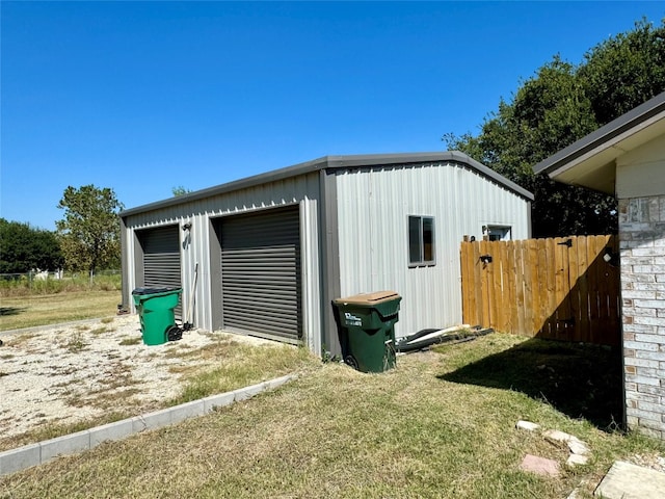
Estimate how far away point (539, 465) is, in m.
3.129
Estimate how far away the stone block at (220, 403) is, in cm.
468.4
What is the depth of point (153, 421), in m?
4.199
